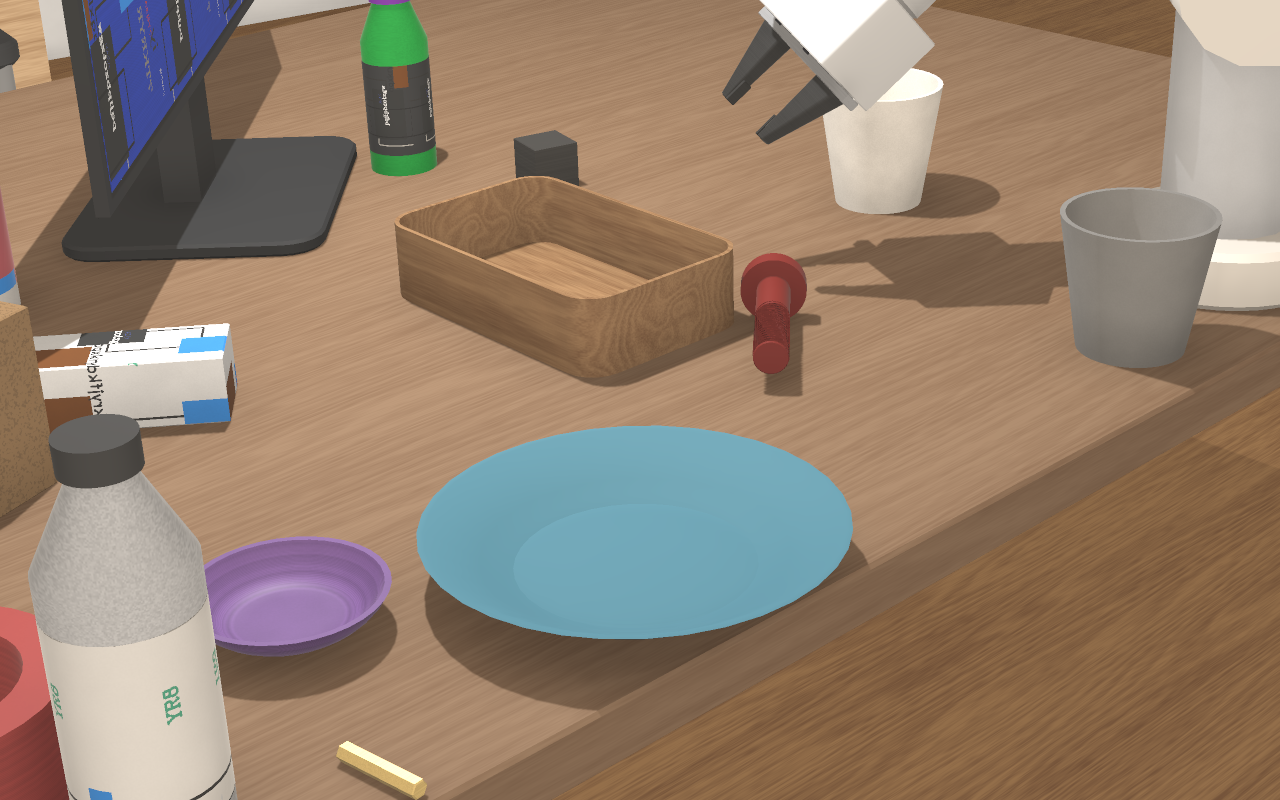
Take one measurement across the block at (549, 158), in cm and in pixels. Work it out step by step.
Real size ≈ 4.3 cm
Edge pixels: (515, 158), (577, 158)
Apparent size = 577 − 515 = 62 px
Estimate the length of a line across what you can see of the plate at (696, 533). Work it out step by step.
Real size ≈ 19.3 cm
Edge pixels: (416, 533), (852, 533)
Apparent size = 852 − 416 = 436 px
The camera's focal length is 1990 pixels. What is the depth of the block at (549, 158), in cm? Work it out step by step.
Distance from the camera = focal length × real size / apparent size = 1990 × 4.3 / 62 = 138.0 cm
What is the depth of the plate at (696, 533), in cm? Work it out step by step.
Distance from the camera = focal length × real size / apparent size = 1990 × 19.3 / 436 = 88.1 cm
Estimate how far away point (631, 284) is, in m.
1.20
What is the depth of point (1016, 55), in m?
1.63
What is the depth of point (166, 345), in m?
1.05
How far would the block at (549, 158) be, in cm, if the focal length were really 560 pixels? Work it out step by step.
Distance from the camera = focal length × real size / apparent size = 560 × 4.3 / 62 = 38.8 cm
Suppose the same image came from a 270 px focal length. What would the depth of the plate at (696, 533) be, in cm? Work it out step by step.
Distance from the camera = focal length × real size / apparent size = 270 × 19.3 / 436 = 12.0 cm
